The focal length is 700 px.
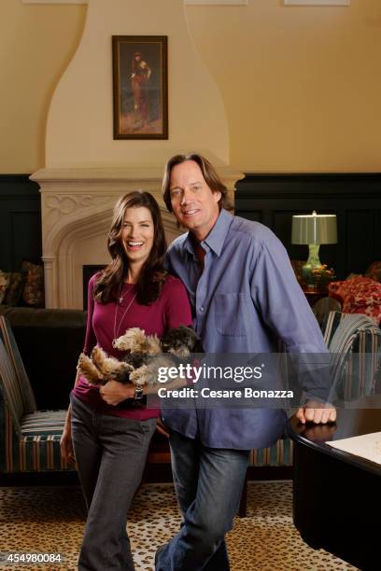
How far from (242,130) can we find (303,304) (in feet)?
18.7

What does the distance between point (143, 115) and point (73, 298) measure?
198 cm

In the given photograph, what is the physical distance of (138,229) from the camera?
2.04m

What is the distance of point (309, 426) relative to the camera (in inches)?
67.0

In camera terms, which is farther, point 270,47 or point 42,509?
point 270,47

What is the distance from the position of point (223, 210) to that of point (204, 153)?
16.6 feet

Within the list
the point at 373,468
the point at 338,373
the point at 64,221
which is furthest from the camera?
the point at 64,221

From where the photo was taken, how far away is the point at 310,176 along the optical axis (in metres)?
7.27

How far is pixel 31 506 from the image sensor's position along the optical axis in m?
3.33

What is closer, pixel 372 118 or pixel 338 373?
pixel 338 373

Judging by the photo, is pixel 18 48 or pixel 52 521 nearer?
pixel 52 521

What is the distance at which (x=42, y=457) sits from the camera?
10.3ft

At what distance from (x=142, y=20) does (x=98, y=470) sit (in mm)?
5835

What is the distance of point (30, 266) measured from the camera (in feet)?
23.4

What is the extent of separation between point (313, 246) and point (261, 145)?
136 centimetres

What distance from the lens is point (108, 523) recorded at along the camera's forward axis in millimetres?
1923

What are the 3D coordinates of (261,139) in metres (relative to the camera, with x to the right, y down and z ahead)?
(0.74, -1.52, 7.30)

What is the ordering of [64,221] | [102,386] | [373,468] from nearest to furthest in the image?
[373,468], [102,386], [64,221]

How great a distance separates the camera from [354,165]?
742cm

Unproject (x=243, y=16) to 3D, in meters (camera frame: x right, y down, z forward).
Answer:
(0.54, -2.75, 7.18)

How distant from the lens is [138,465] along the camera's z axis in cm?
197

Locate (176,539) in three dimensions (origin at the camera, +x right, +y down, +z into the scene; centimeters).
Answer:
(-4, 73, 202)

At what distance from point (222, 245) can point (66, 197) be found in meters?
5.14
